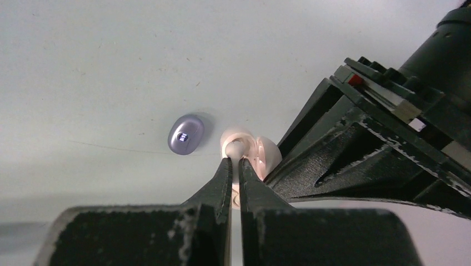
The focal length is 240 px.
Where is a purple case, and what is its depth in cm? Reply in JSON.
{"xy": [185, 135], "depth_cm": 35.2}
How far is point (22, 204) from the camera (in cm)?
33.3
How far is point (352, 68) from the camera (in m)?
0.137
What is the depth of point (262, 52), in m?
0.366
